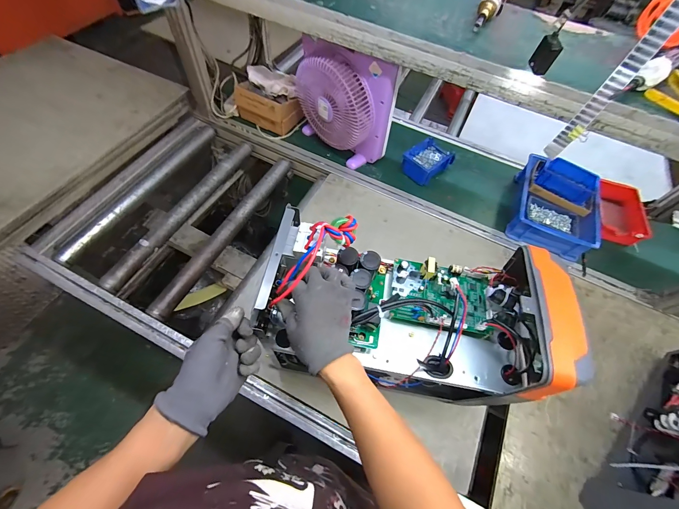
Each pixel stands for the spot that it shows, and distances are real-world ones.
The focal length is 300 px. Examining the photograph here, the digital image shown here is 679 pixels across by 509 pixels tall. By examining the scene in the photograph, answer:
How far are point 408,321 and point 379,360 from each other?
8.3 centimetres

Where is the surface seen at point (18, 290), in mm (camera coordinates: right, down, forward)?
(-1523, 171, 1435)

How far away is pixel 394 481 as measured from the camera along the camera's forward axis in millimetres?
303

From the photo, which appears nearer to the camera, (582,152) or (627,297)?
(627,297)

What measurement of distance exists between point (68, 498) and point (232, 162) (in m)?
0.87

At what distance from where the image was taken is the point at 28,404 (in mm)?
1295

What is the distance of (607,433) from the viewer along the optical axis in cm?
63.3

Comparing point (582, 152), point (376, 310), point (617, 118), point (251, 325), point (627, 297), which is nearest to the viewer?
point (251, 325)

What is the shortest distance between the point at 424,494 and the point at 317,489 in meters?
0.11

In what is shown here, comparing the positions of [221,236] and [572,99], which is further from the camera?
[221,236]

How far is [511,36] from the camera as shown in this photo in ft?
2.14

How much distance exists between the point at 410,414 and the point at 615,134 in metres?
0.70

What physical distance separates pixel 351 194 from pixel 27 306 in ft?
5.35

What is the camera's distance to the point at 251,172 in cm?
131.8

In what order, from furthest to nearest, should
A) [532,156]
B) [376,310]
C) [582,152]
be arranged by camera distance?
[582,152] → [532,156] → [376,310]

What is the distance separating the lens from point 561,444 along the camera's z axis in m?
0.63

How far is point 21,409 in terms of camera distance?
1266 millimetres

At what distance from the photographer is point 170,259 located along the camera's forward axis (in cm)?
113.1

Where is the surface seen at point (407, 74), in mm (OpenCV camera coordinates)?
(301, -798, 1342)

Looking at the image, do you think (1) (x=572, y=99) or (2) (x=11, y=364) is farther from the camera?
(2) (x=11, y=364)

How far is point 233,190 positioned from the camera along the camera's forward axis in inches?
52.16

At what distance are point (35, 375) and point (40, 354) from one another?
0.283 feet

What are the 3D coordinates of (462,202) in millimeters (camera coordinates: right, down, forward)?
(390, -166, 956)
